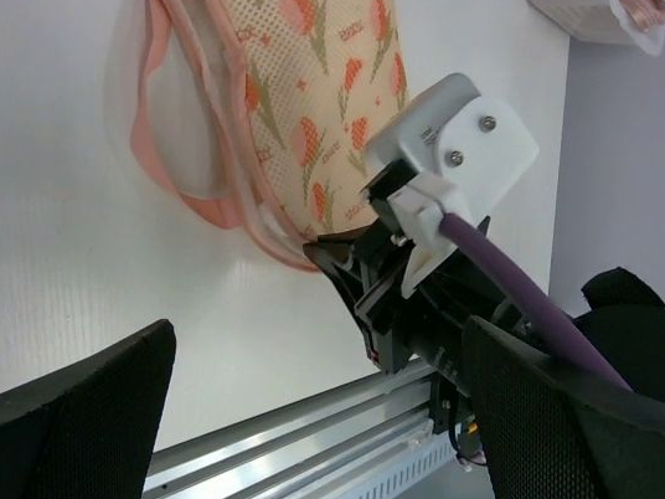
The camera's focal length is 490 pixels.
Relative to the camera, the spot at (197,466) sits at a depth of 0.317 meters.
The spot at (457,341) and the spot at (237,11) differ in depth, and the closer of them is the spot at (457,341).
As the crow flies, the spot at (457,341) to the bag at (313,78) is 0.179 meters.
